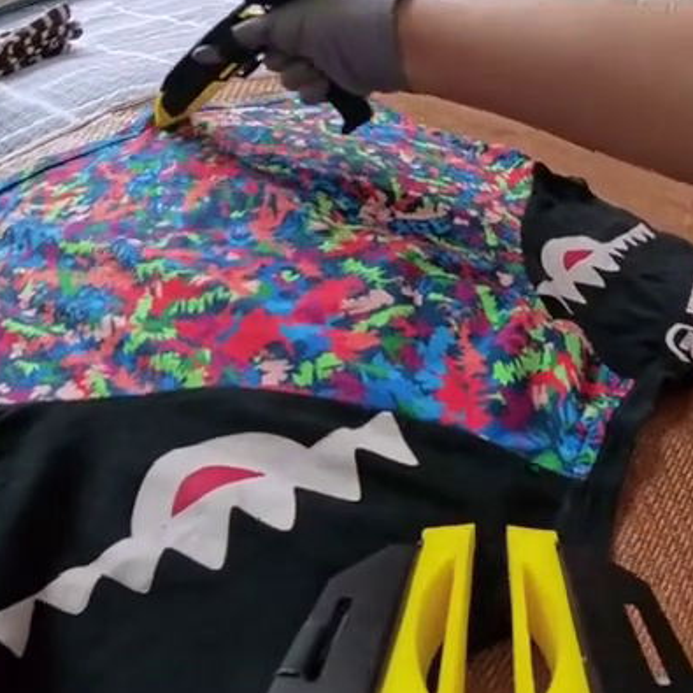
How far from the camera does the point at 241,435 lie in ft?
0.970

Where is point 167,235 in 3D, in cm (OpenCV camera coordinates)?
(-16.4, -10.7, 46.1)

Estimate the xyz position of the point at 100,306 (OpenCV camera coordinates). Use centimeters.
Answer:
(-19.2, -4.3, 38.6)

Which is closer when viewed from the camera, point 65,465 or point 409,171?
point 65,465

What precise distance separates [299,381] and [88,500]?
14.6 centimetres

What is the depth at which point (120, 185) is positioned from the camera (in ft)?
1.795

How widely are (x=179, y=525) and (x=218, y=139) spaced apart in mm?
529

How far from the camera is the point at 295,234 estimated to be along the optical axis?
471 millimetres

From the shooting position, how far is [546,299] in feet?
1.432

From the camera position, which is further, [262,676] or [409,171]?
[409,171]

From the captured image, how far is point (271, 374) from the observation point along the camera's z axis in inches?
13.16

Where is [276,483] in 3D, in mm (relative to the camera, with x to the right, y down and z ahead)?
(-41, 73, 272)

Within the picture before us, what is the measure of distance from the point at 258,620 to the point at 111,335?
0.237 metres

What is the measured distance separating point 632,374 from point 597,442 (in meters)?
0.088

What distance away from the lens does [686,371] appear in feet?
1.120

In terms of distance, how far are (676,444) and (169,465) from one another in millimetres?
346

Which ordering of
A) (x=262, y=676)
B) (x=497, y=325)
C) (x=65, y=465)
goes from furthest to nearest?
(x=497, y=325) > (x=65, y=465) > (x=262, y=676)

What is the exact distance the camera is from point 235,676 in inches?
7.68

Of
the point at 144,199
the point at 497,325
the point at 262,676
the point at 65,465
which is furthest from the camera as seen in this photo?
the point at 144,199

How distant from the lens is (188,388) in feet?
1.048

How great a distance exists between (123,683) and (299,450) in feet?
0.513

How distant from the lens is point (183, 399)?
0.314 meters

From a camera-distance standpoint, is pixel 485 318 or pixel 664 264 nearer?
pixel 485 318
